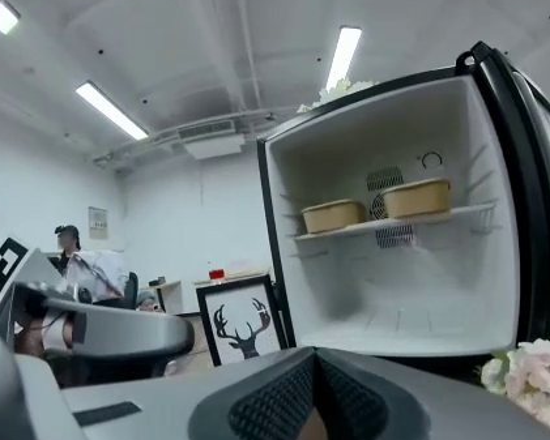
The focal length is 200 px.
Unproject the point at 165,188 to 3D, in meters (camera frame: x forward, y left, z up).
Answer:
(3.872, 2.179, 0.654)

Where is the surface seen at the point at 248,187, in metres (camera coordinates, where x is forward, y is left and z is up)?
(3.728, 0.483, 0.601)

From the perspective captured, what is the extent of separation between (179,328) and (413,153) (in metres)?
0.53

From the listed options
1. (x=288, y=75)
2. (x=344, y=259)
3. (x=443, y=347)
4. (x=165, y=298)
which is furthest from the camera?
(x=165, y=298)

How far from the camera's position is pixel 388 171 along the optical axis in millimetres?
439

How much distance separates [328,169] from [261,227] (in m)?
3.09

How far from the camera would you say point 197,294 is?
37.2cm

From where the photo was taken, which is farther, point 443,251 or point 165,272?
point 165,272

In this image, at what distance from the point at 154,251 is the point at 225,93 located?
3009 millimetres

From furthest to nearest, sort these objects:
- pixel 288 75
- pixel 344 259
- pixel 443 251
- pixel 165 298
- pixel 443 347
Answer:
pixel 165 298
pixel 288 75
pixel 344 259
pixel 443 251
pixel 443 347

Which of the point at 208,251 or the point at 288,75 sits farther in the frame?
the point at 208,251

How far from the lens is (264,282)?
412 mm

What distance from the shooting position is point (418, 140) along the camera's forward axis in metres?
0.36

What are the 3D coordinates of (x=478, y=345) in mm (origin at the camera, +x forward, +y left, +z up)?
(153, -291, -176)

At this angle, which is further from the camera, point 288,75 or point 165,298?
point 165,298

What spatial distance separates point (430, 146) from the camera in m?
0.36

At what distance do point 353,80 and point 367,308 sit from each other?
154.41 inches

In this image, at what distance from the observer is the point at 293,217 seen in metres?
0.41

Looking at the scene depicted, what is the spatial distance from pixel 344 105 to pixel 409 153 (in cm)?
22.5

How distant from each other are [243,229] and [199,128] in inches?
71.90

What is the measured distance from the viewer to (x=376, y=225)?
0.30m

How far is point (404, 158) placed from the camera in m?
0.41

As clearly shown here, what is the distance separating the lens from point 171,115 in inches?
122.14
